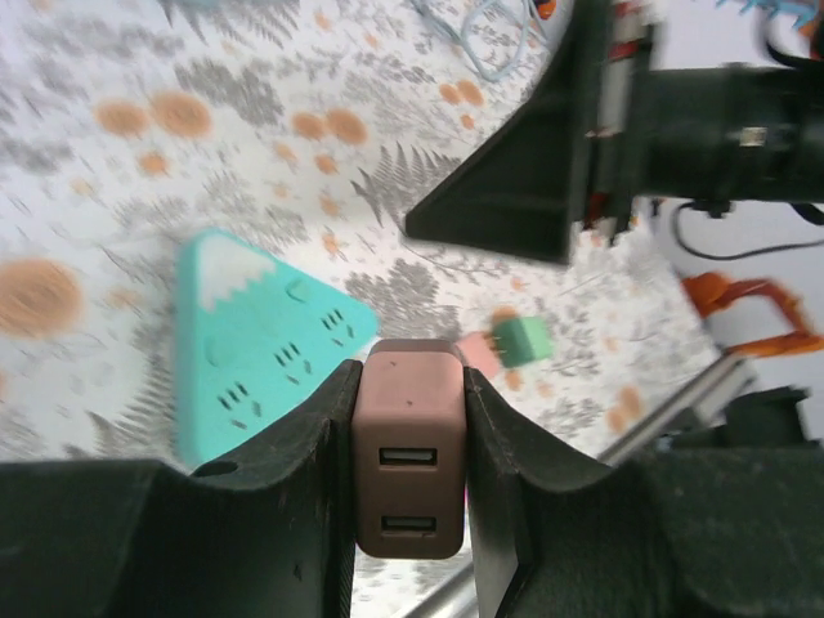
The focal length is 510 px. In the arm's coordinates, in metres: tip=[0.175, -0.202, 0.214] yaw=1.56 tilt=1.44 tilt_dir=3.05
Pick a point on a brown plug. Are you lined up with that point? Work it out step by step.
Brown plug: at (410, 415)
Spot straight below the gripper: (411, 373)
Offset right in the picture ~ -0.018 m
Offset up in the picture ~ -0.025 m
Picture right, in the arm's axes = (cos(yaw), sin(yaw)) = (cos(1.56), sin(1.56)) = (0.011, 1.000)
Picture up, in the arm's axes = (-sin(yaw), cos(yaw)) = (-1.000, 0.011)
Move = offset right * picture right + offset up * picture up = -0.018 * (0.011, 1.000) + (-0.025) * (-1.000, 0.011) = (0.025, -0.018) m
Goal = tip + move = (0.175, -0.202) + (0.025, -0.018) = (0.200, -0.220) m
Length of the move = sqrt(0.025**2 + (-0.018)**2) = 0.031 m
Lined up (within 0.02 m)? 0.031 >= 0.02, so no
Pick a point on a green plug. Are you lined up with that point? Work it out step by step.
Green plug: at (522, 337)
Spot straight below the gripper: (411, 373)
Offset right in the picture ~ 0.214 m
Offset up in the picture ~ 0.150 m
Picture right, in the arm's axes = (cos(yaw), sin(yaw)) = (cos(1.56), sin(1.56)) = (0.011, 1.000)
Picture up, in the arm's axes = (-sin(yaw), cos(yaw)) = (-1.000, 0.011)
Move = offset right * picture right + offset up * picture up = 0.214 * (0.011, 1.000) + 0.150 * (-1.000, 0.011) = (-0.148, 0.216) m
Goal = tip + move = (0.175, -0.202) + (-0.148, 0.216) = (0.027, 0.014) m
Length of the move = sqrt((-0.148)**2 + 0.216**2) = 0.262 m
Lined up (within 0.02 m)? 0.262 >= 0.02, so no
